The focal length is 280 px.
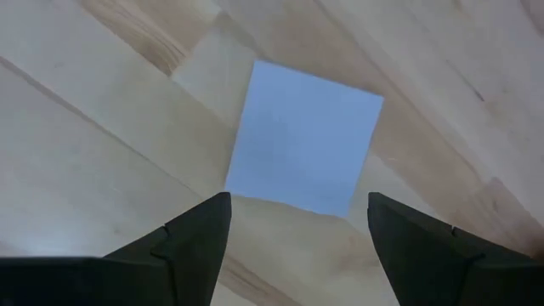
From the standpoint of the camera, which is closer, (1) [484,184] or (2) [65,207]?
(2) [65,207]

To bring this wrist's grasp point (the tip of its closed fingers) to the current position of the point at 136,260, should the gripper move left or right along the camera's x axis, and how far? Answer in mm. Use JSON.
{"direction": "left", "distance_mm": 39}

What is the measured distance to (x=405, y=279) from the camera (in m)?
0.081

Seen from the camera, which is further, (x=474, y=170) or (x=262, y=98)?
(x=474, y=170)

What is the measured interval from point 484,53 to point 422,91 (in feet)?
0.132

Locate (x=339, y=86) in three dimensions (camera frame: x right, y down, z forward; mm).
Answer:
(37, -37, 150)

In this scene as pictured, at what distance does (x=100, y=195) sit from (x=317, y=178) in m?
0.126

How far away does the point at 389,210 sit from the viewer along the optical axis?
0.088 metres

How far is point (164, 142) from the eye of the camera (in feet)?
0.499

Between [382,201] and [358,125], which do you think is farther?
[358,125]

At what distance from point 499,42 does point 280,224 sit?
165 millimetres

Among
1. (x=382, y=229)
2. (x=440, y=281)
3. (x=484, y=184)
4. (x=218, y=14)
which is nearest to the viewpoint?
(x=440, y=281)

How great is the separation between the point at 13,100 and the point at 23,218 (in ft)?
0.225

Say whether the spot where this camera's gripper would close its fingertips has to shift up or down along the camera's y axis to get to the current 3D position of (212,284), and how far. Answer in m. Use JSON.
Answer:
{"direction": "down", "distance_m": 0.022}

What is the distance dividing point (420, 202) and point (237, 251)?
0.406 ft

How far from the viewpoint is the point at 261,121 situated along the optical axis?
5.95 inches

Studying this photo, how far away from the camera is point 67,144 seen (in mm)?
147

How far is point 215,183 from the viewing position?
162 millimetres

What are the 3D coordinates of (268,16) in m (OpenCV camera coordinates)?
(-0.002, -0.069, 0.138)

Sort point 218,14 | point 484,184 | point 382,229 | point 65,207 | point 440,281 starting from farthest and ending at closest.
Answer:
point 484,184 → point 65,207 → point 218,14 → point 382,229 → point 440,281

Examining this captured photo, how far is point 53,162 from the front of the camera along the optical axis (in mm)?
149

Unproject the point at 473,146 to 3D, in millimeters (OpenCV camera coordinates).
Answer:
(127, -5, 172)

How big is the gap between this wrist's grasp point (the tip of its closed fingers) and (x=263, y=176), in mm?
53

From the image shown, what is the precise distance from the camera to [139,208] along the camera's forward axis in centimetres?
16.3

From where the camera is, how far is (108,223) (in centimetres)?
16.4

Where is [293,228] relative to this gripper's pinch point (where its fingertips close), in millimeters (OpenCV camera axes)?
(3, 29, 68)

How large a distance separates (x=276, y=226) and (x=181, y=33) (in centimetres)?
12.3
